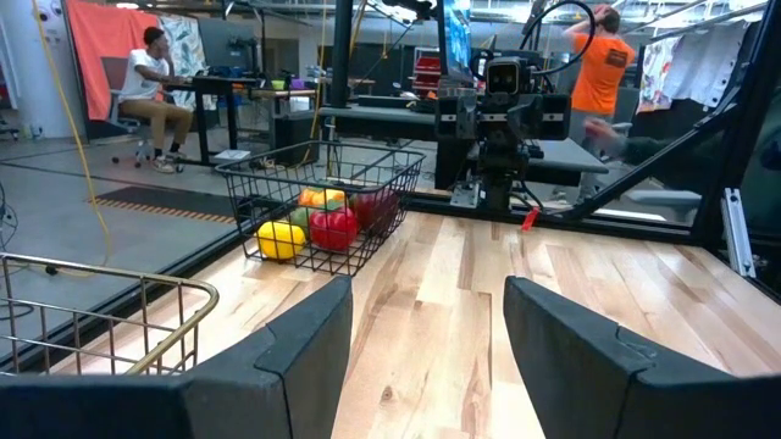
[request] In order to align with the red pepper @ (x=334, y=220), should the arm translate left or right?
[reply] left
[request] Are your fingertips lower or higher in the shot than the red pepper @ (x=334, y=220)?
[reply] lower
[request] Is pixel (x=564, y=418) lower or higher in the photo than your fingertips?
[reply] lower
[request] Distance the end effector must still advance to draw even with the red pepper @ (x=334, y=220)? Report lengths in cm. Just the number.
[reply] 41.9
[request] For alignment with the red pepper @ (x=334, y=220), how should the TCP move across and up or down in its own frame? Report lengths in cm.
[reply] 9.3 left / 12.7 down
